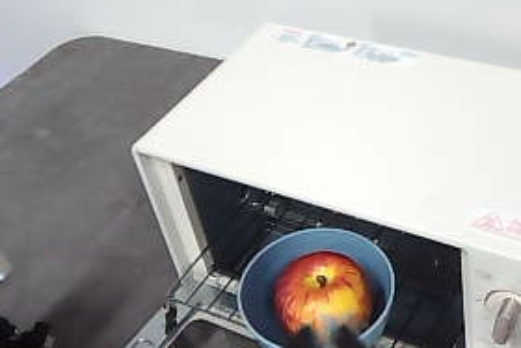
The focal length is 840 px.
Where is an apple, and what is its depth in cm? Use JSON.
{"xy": [322, 289], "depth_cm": 62.4}
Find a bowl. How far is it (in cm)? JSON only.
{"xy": [257, 289], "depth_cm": 64.7}
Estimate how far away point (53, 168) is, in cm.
101.5
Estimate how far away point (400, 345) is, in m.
0.680
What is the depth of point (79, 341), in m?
0.803
